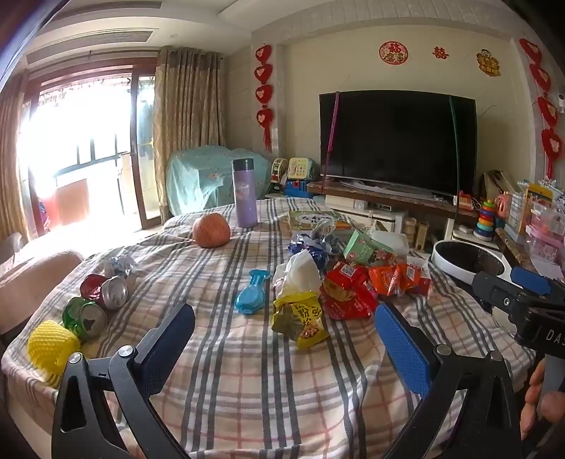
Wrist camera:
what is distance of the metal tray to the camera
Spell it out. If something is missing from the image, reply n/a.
n/a
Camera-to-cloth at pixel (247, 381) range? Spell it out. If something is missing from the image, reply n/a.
Nineteen centimetres.
